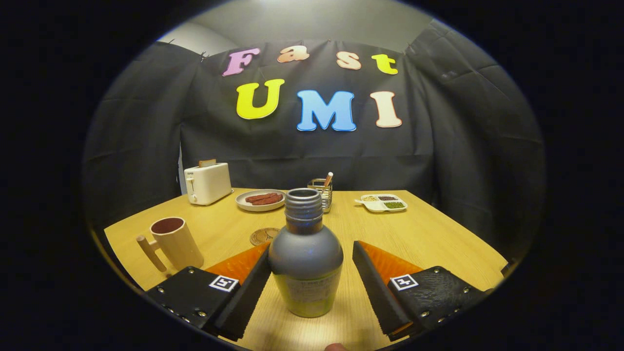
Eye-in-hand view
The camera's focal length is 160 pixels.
Camera-to-round coaster located at (263, 236) range?
Answer:
329 mm
What's the depth of the white toaster located at (207, 183) in this frame?
Answer:
550 mm
Between the wooden table located at (429, 229) and the bottle located at (306, 255), which is nearer the lens?
Answer:
the bottle
What's the spatial distance between the divided snack tray located at (382, 202) and the round coaster located at (263, 236)?
Answer:
390 mm
At what distance from the camera does the spot at (350, 100) appear?
Answer:
747 mm
Estimate how far from the lens the divided snack tray located at (382, 202) is.
Answer:
505 mm
So how far away from us is the spot at (439, 220) in this picture?
Answer:
352 mm
Which is closest to the camera between the spot at (345, 271) and the spot at (401, 174)?
Answer:
the spot at (345, 271)
